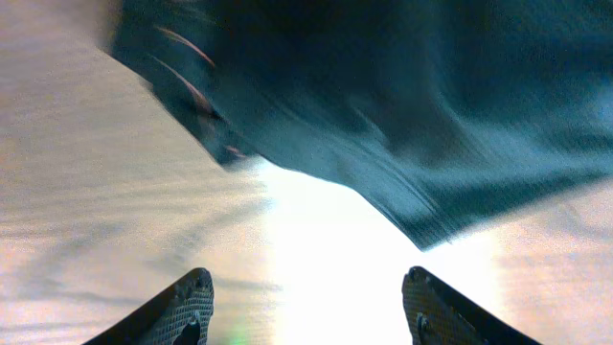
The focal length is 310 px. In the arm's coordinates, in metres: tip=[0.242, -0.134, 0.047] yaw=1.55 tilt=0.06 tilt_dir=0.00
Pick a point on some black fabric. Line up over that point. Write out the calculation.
Black fabric: pixel (433, 102)
Spot straight below the gripper: (307, 179)
Offset right in the image ≈ 0.050 m
Offset up in the image ≈ 0.039 m
Image right, in the arm's axes = (cos(yaw), sin(yaw)) = (cos(1.55), sin(1.55)) = (0.021, 1.000)
Image up, in the arm's axes = (-sin(yaw), cos(yaw)) = (-1.000, 0.021)
Move = offset right · image right + offset up · image up = 0.050 · (0.021, 1.000) + 0.039 · (-1.000, 0.021) = (-0.038, 0.051) m
New position = tip + move = (0.242, -0.134) + (-0.038, 0.051) = (0.204, -0.083) m
Length of the move = √((-0.038)² + 0.051²) = 0.064 m
Lined up already (within 0.02 m)? 0.064 ≥ 0.02, so no
